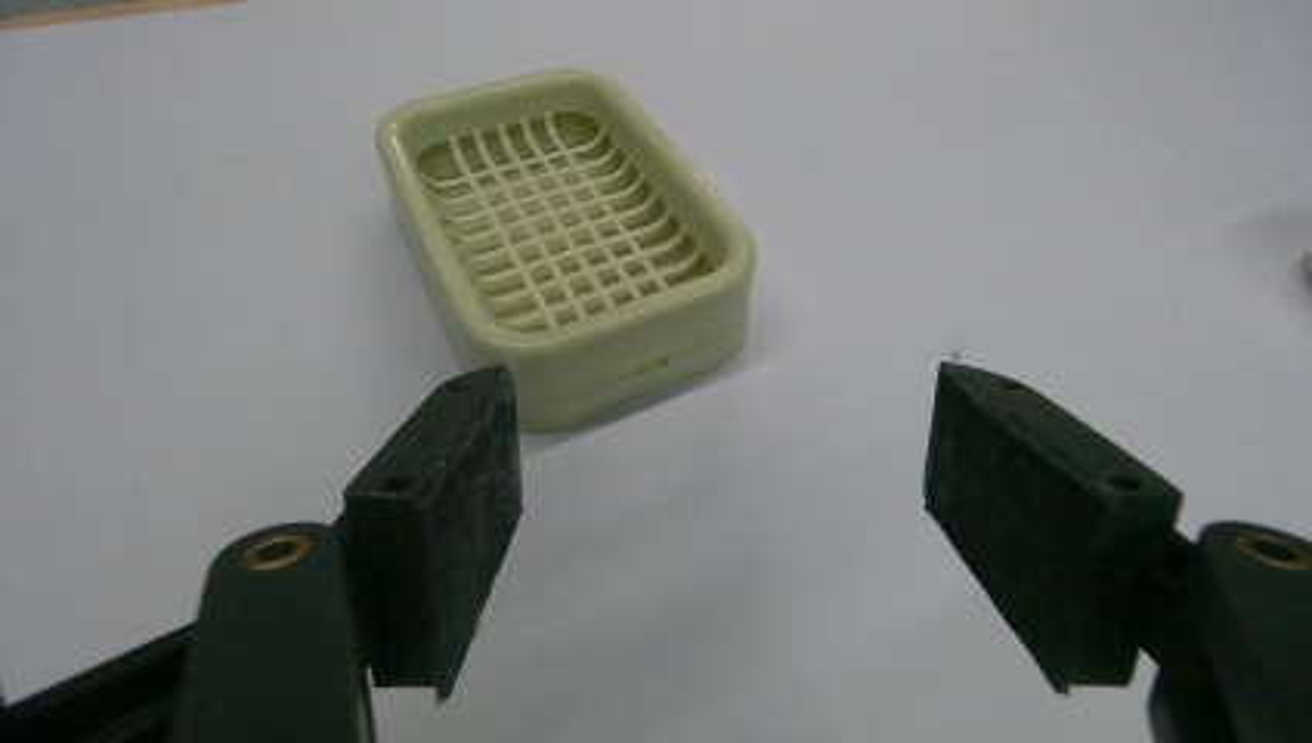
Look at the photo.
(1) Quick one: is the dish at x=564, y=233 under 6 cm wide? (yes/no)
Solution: no
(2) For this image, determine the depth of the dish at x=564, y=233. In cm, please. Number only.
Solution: 20.8
